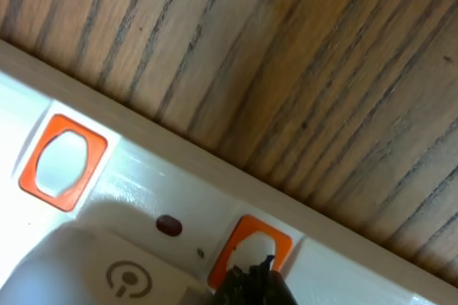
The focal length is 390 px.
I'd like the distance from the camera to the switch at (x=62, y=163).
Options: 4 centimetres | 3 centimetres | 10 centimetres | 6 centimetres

10 centimetres

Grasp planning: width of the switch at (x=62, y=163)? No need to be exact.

1 centimetre.

